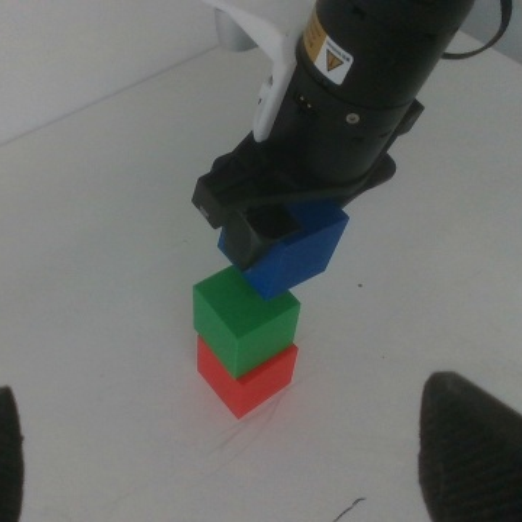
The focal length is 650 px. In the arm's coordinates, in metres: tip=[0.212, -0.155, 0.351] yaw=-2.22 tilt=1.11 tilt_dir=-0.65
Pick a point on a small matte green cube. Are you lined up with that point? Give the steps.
Small matte green cube: pixel (244, 324)
Where the gripper would land if lowered straight down: below the image
Error right in the image ≈ 0.018 m
Error up in the image ≈ 0.180 m
Image right, in the arm's axes = (cos(yaw), sin(yaw)) = (cos(-2.22), sin(-2.22)) = (-0.605, -0.797)
Image up, in the arm's axes = (-sin(yaw), cos(yaw)) = (0.797, -0.605)
Move = error right · image right + error up · image up = 0.018 · (-0.605, -0.797) + 0.180 · (0.797, -0.605) = (0.133, -0.123) m
New position = tip + move = (0.212, -0.155) + (0.133, -0.123) = (0.345, -0.278) m
Distance to move = √(0.133² + (-0.123)²) = 0.181 m
Lined up (within 0.02 m)? 0.181 ≥ 0.02, so no
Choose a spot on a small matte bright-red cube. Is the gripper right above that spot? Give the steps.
Small matte bright-red cube: pixel (244, 392)
Where the gripper would land if lowered straight down: below the image
Error right in the image ≈ 0.018 m
Error up in the image ≈ 0.176 m
Image right, in the arm's axes = (cos(yaw), sin(yaw)) = (cos(-2.22), sin(-2.22)) = (-0.605, -0.797)
Image up, in the arm's axes = (-sin(yaw), cos(yaw)) = (0.797, -0.605)
Move = error right · image right + error up · image up = 0.018 · (-0.605, -0.797) + 0.176 · (0.797, -0.605) = (0.129, -0.121) m
New position = tip + move = (0.212, -0.155) + (0.129, -0.121) = (0.341, -0.276) m
Distance to move = √(0.129² + (-0.121)²) = 0.177 m
Lined up (within 0.02 m)? 0.177 ≥ 0.02, so no
